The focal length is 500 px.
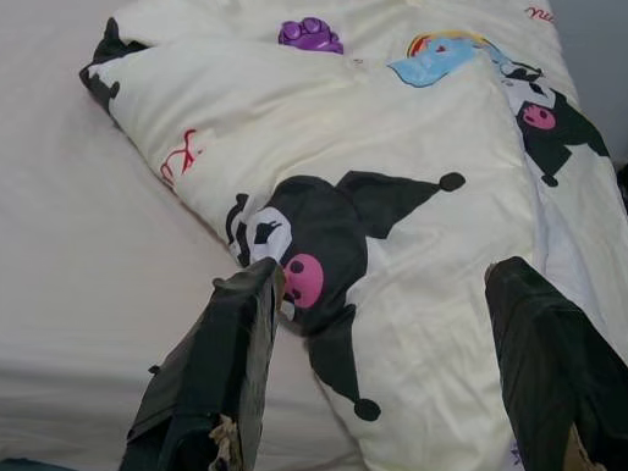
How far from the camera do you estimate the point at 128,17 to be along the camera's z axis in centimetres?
57.3

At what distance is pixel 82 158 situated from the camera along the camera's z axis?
1.661ft

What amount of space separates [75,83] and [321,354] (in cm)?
44.3

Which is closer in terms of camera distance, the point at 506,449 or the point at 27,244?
the point at 506,449

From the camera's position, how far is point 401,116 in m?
0.414

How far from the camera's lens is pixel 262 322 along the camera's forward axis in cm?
9.0

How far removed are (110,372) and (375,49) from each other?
18.41 inches

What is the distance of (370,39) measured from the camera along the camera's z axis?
62.3 cm

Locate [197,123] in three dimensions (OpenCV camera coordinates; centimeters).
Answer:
(-10.5, -10.2, 45.2)

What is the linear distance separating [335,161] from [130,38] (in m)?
0.318

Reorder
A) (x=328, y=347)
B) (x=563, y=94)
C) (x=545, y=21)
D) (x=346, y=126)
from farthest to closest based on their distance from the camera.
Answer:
(x=545, y=21) → (x=563, y=94) → (x=346, y=126) → (x=328, y=347)

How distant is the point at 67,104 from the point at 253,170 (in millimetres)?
281

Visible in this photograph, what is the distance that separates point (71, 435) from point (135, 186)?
23.3cm

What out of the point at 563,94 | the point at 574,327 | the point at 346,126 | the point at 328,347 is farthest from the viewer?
the point at 563,94

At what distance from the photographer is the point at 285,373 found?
395mm

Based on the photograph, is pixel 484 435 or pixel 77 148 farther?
pixel 77 148

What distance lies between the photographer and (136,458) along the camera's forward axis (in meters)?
0.063

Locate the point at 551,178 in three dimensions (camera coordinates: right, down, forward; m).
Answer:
(0.242, -0.058, 0.490)

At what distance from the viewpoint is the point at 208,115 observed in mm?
449

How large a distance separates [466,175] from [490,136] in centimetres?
4.9

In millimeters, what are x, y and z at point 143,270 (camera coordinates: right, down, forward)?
(-148, 30, 439)

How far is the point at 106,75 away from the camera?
50.2cm

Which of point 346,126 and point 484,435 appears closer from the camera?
point 484,435
